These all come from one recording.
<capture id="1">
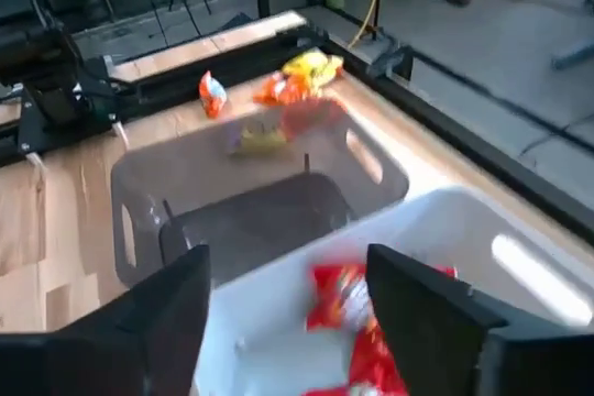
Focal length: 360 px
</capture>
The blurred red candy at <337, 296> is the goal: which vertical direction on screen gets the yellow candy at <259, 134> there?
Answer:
Down.
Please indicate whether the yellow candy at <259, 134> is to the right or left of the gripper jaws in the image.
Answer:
Left.
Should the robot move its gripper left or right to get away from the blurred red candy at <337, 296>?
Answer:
Left.
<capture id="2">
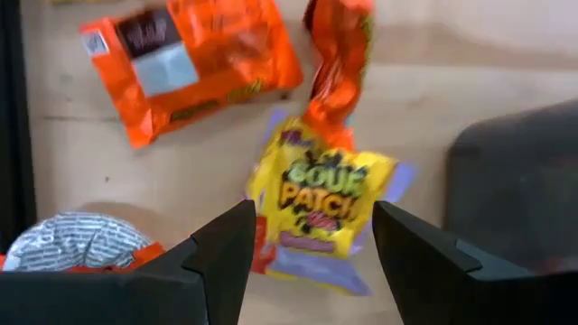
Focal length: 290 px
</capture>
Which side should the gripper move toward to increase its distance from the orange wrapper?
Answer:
Right.
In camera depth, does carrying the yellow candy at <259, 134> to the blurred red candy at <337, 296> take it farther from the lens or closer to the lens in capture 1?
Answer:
Closer.
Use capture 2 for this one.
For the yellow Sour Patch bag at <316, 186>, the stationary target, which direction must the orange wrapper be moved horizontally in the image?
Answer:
Right.
